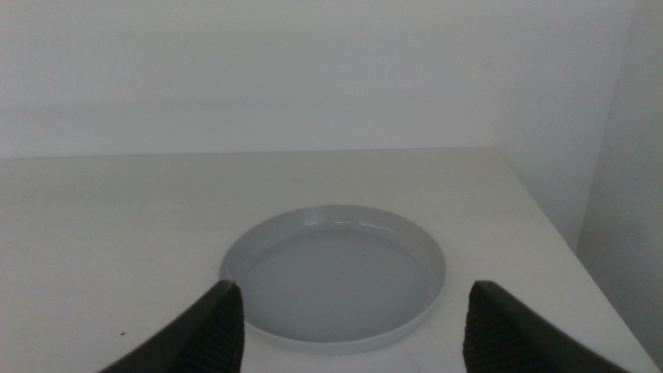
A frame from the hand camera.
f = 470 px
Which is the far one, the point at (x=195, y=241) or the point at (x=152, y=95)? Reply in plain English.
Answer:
The point at (x=152, y=95) is farther.
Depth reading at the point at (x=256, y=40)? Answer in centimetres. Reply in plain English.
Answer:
The depth is 59.5 cm.
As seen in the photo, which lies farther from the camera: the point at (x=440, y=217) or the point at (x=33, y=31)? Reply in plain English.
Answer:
The point at (x=33, y=31) sits farther back.
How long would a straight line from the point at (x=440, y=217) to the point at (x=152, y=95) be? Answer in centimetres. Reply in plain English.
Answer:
It comes to 41.5 cm.
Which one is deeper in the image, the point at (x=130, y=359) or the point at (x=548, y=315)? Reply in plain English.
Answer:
I'd go with the point at (x=548, y=315).
